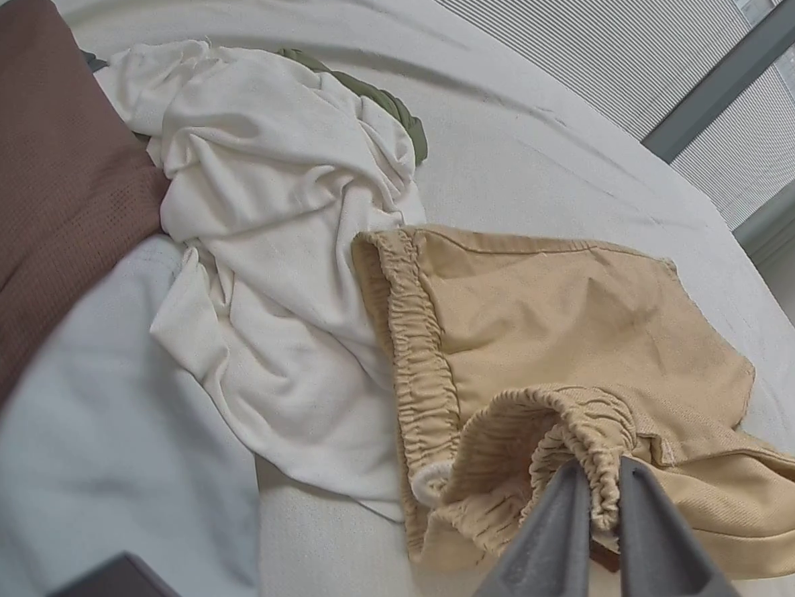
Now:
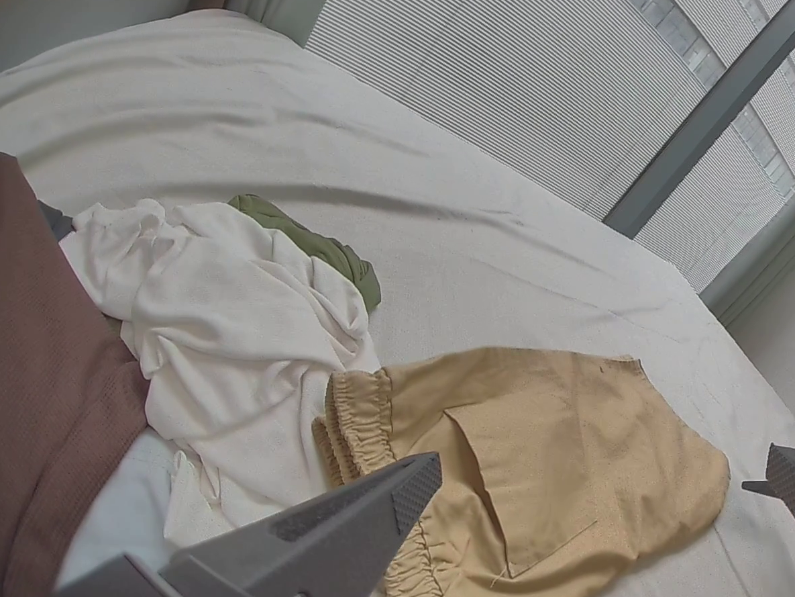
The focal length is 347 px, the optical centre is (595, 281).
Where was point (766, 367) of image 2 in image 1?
[791, 311]
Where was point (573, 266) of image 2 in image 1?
[614, 171]
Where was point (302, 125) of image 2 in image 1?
[346, 6]
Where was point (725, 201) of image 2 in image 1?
[768, 137]
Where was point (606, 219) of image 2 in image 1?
[642, 141]
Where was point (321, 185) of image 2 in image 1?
[367, 54]
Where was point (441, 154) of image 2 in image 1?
[484, 51]
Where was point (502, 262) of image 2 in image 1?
[546, 151]
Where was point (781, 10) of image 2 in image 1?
out of view
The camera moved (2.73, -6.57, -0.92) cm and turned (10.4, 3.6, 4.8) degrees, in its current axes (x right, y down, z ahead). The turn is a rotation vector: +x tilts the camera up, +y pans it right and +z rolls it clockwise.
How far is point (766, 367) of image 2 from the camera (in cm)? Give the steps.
In image 1: (791, 311)
Lens distortion: too large to triangulate
Depth ≈ 188.5 cm
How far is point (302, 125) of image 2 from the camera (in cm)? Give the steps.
In image 1: (346, 6)
Lens distortion: too large to triangulate
Depth ≈ 40.8 cm
